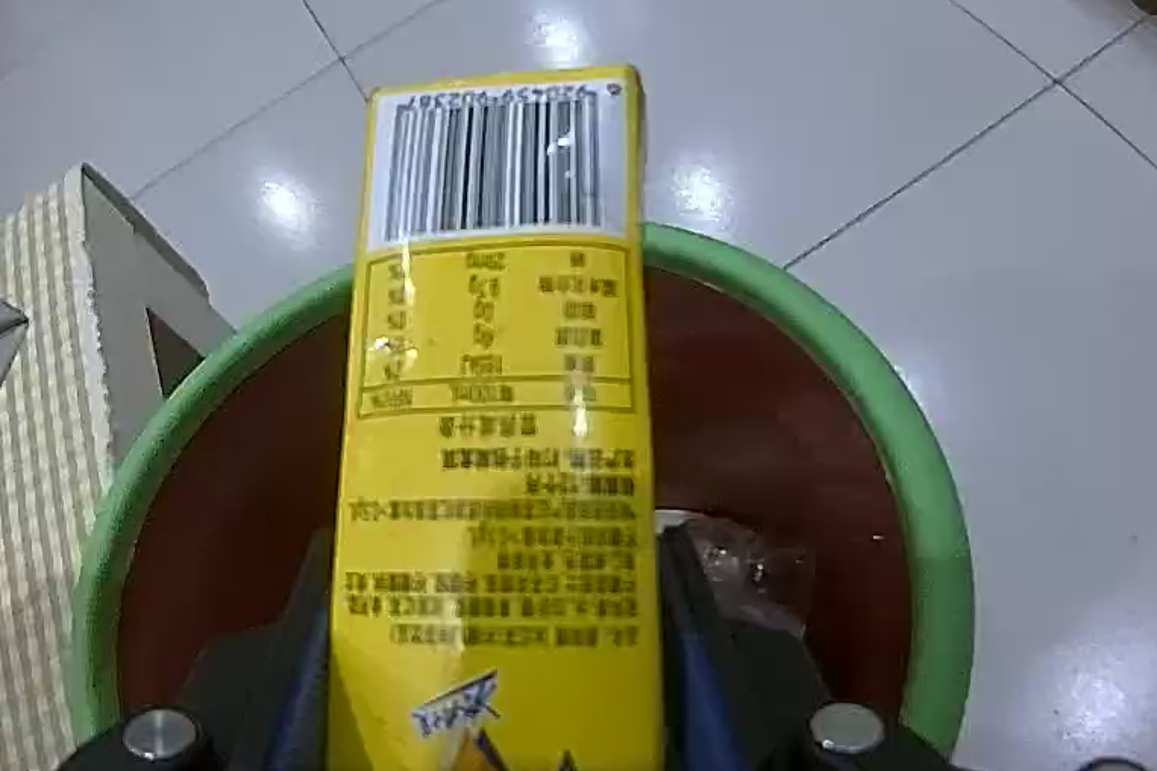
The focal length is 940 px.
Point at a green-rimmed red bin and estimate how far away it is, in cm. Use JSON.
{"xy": [783, 425], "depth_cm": 27.1}
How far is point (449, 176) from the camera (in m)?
0.113
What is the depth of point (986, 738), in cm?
54.4
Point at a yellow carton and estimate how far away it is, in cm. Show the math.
Position in the image: (496, 630)
Opposite edges: (333, 593), (653, 601)
Size in the image = sqrt((653 - 333)^2 + (601 - 593)^2) = 320 px
True size: about 3.4 cm
Depth = focal length * true size / size in the image = 940 * 3.4 / 320 = 10.0 cm
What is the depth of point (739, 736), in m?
0.077
